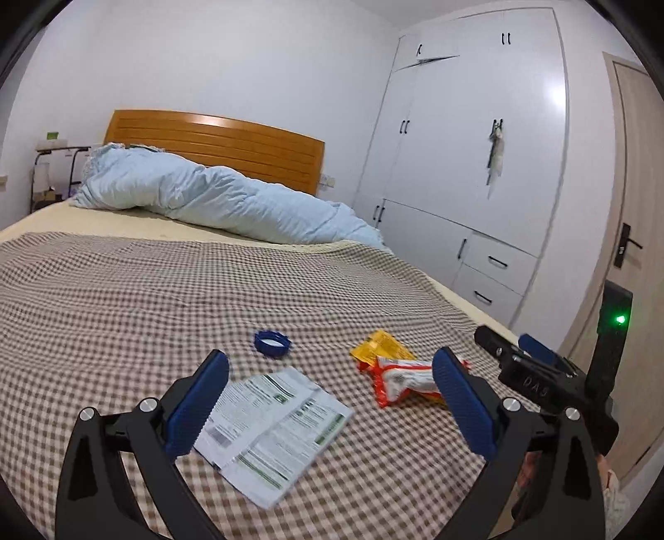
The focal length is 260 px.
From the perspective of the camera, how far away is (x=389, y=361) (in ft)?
1.141

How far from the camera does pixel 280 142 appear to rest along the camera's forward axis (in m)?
1.734

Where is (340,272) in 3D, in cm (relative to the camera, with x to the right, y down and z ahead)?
(3.4, -2.3, 76.3)

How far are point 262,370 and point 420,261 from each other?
1484 mm

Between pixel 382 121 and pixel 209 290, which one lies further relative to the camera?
pixel 382 121

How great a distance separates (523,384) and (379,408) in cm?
20.5

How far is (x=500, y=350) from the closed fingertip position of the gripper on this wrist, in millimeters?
135

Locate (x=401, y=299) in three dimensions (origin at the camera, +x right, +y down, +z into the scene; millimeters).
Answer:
(195, 52, 676)

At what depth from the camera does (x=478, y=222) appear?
1.214m

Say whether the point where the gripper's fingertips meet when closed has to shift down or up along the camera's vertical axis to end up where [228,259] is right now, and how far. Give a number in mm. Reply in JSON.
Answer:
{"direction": "up", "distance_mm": 88}

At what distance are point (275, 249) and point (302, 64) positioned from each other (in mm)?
1848

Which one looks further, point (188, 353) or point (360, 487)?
point (188, 353)

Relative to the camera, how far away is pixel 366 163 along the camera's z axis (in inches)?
85.26

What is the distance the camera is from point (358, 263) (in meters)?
0.893

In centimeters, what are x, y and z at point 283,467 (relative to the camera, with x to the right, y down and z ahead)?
(-4.0, 16.4, 17.8)

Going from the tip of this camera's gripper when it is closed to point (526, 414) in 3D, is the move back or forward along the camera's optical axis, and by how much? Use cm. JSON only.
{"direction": "back", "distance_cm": 7.5}

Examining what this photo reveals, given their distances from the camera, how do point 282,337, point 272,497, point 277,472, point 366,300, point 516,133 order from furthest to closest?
point 516,133 → point 366,300 → point 282,337 → point 277,472 → point 272,497

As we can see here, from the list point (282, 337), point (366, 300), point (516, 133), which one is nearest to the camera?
point (282, 337)

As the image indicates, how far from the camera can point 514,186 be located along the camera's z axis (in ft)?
3.263

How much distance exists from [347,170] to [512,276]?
5.444ft

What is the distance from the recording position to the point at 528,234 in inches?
37.49

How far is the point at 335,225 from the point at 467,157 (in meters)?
1.004

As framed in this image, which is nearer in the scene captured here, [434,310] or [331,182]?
[434,310]

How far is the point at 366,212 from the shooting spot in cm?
213.5

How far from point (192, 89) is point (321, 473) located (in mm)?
2181

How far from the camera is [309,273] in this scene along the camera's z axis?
686 mm

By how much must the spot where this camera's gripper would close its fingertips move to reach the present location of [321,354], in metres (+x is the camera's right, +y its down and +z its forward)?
(-0.012, 0.077, 0.244)
